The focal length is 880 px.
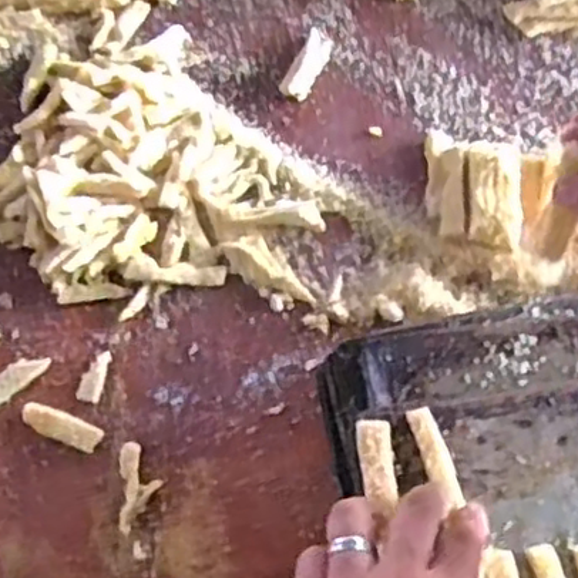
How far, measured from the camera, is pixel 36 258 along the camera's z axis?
0.641 meters

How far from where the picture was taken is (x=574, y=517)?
497 millimetres

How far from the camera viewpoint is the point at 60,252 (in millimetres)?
621

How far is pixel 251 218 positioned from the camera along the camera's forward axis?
62.9 cm

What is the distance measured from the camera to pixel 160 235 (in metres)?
0.645

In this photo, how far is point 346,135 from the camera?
665 mm

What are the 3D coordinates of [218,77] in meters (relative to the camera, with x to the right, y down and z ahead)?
(-0.056, -0.168, 0.700)

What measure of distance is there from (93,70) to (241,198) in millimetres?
158

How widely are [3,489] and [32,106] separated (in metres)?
0.299

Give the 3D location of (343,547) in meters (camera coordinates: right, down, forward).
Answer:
(0.027, 0.125, 0.430)

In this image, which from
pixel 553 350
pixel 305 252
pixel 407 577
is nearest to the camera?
pixel 407 577

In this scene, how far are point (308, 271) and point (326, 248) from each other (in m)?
0.022

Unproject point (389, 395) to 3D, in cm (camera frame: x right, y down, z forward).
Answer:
(6.1, 6.4, 53.4)

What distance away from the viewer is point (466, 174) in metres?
0.609

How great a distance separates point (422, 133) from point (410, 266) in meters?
0.116

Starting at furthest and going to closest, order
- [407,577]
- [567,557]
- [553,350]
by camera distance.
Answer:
[553,350]
[567,557]
[407,577]

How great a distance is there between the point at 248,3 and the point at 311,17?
0.057 m

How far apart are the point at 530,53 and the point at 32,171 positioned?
0.390 meters

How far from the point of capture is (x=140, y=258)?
0.627 metres

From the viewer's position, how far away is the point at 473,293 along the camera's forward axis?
0.596m

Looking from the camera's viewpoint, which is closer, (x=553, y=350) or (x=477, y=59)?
(x=553, y=350)

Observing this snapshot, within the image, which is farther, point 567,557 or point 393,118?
point 393,118

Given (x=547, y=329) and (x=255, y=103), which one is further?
(x=255, y=103)
